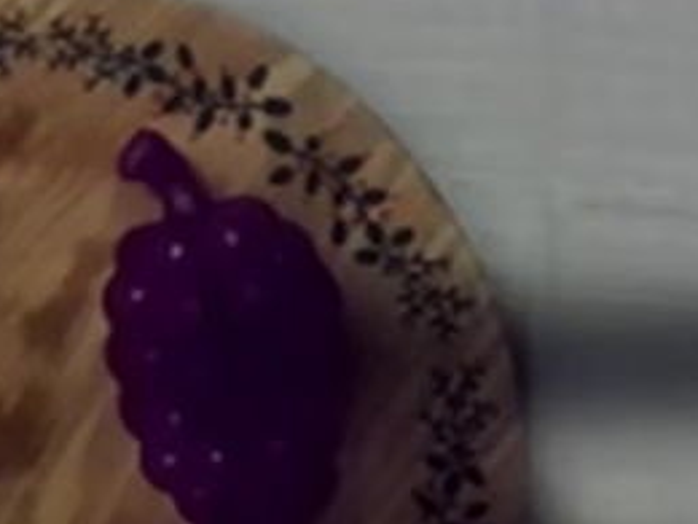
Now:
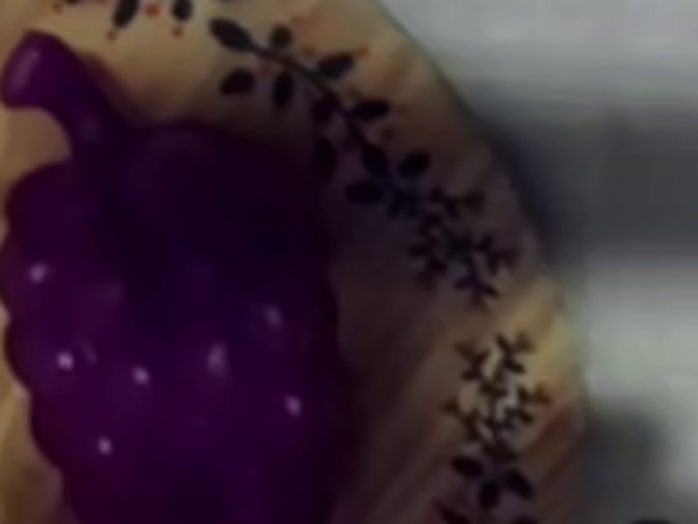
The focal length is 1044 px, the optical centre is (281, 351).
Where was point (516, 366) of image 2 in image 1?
[473, 385]
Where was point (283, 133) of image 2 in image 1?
[311, 212]
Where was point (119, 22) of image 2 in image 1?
[199, 129]
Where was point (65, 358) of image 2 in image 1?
[153, 354]
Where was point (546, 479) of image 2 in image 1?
[494, 473]
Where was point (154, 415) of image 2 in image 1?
[214, 403]
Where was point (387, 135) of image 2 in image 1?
[384, 215]
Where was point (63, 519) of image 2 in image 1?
[132, 497]
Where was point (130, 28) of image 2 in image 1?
[207, 133]
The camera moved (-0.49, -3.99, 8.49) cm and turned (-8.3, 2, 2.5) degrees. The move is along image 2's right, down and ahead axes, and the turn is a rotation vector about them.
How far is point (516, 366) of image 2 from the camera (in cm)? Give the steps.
In image 1: (473, 385)
Lens distortion: small
Without the rotation = (473, 385) rotated by (8.3, -2, -2.5) degrees = (435, 226)
Shift in y = 226 − 366 = -140 px
Pixels from centre = 226 − 351 = -125 px
Depth = (focal length × move down − pixels from centre × move ahead) ÷ shift = (1044 × (-3.99) − (-125) × 8.49) ÷ (-140) = (-4165.56 − (-1061.25)) ÷ (-140) = -3104.31 ÷ (-140) = 22.2 cm
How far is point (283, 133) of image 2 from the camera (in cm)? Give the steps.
In image 1: (311, 212)
Lens distortion: small
Without the rotation = (311, 212) rotated by (8.3, -2, -2.5) degrees = (265, 54)
Shift in y = 54 − 133 = -79 px
Pixels from centre = 54 − 351 = -297 px
Depth = (focal length × move down − pixels from centre × move ahead) ÷ shift = (1044 × (-3.99) − (-297) × 8.49) ÷ (-79) = (-4165.56 − (-2521.53)) ÷ (-79) = -1644.03 ÷ (-79) = 20.8 cm
